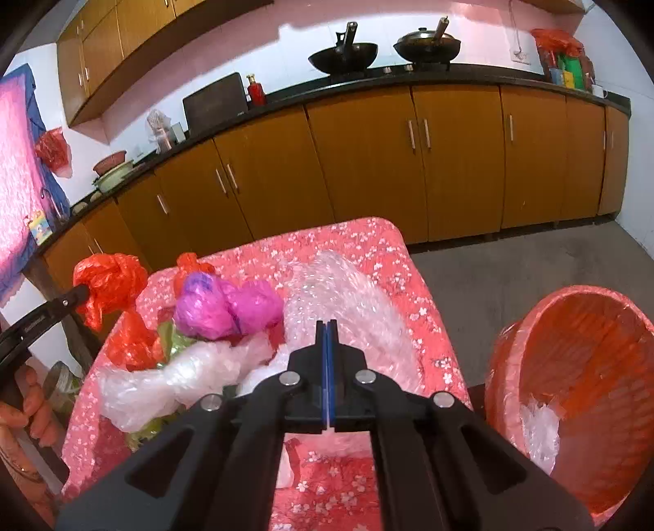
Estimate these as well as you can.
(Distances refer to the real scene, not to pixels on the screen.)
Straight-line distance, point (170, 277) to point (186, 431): 0.473 m.
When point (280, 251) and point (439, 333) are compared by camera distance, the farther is point (280, 251).
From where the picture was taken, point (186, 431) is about 0.049 m away.
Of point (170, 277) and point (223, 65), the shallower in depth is point (170, 277).
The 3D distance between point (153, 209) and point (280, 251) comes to 1.041 m.
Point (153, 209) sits 1.021 m from the camera.
